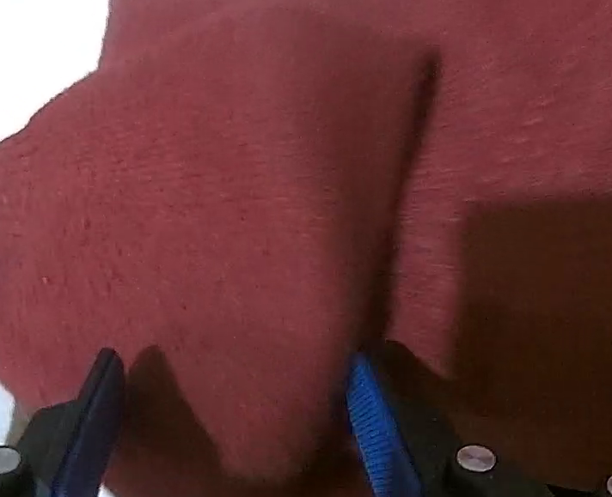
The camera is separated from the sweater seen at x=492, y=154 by 13.1 cm.
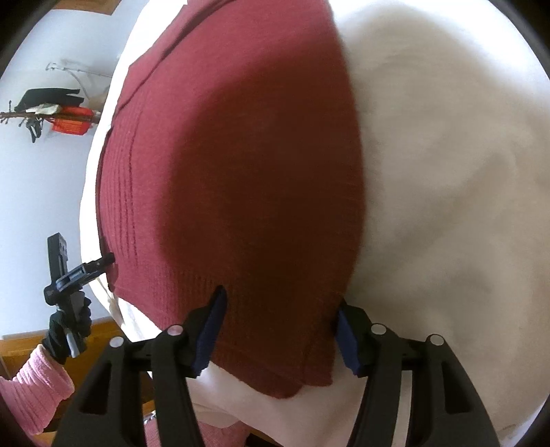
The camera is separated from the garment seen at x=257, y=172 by 12.2 cm.
